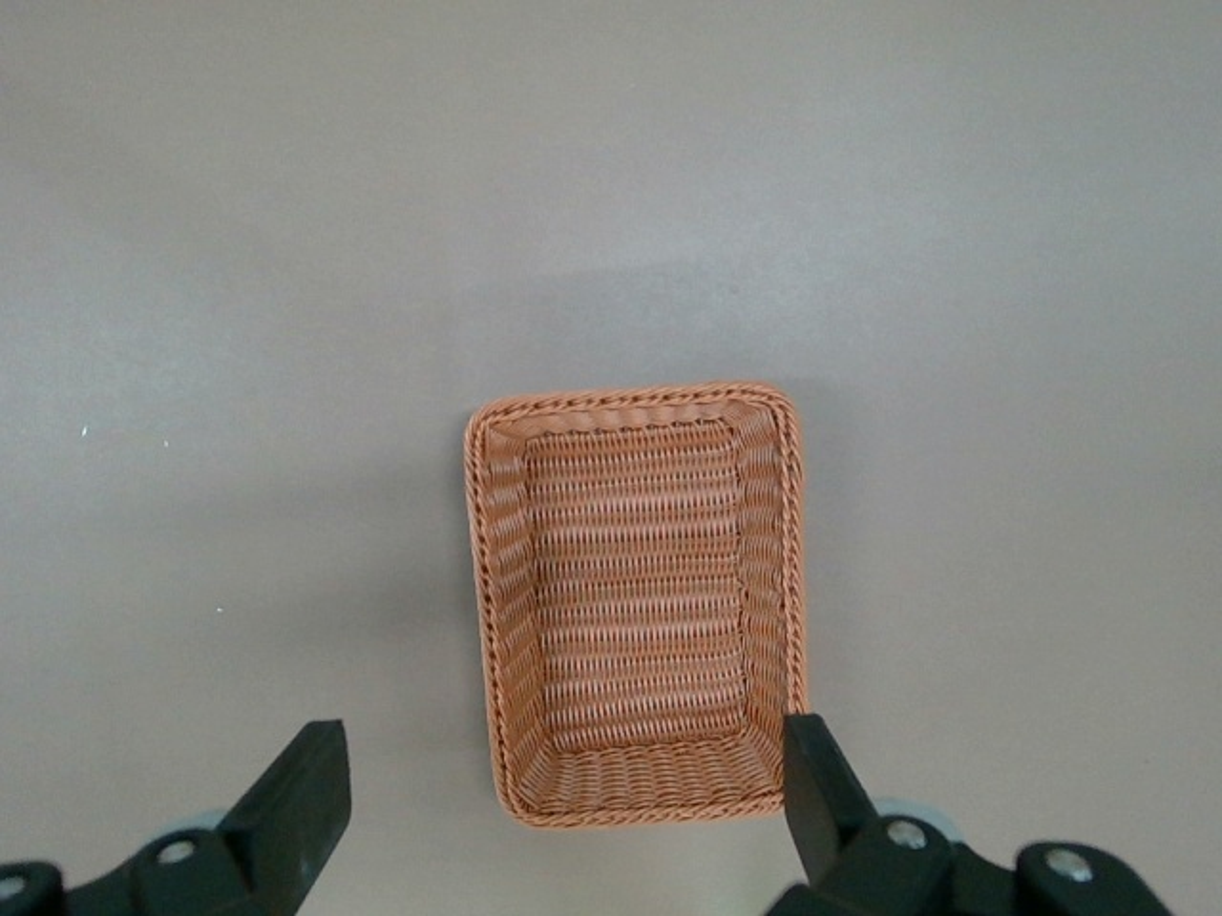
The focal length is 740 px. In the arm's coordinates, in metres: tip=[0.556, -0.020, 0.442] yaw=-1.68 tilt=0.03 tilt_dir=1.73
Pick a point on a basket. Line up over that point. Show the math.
Basket: pixel (638, 514)
Going straight down, the gripper lands at: (615, 468)
Gap right in the image ≈ 0.018 m
Gap up in the image ≈ -0.038 m
Image right, in the arm's axes = (cos(yaw), sin(yaw)) = (cos(-1.68), sin(-1.68)) = (-0.109, -0.994)
Image up, in the arm's axes = (-sin(yaw), cos(yaw)) = (0.994, -0.109)
Move = gap right · image right + gap up · image up = 0.018 · (-0.109, -0.994) + (-0.038) · (0.994, -0.109) = (-0.040, -0.014) m
Target = tip + move = (0.556, -0.020) + (-0.040, -0.014) = (0.516, -0.034) m
Length of the move = √((-0.040)² + (-0.014)²) = 0.042 m
Lined up before the move (within 0.02 m)? 0.042 ≥ 0.02, so no
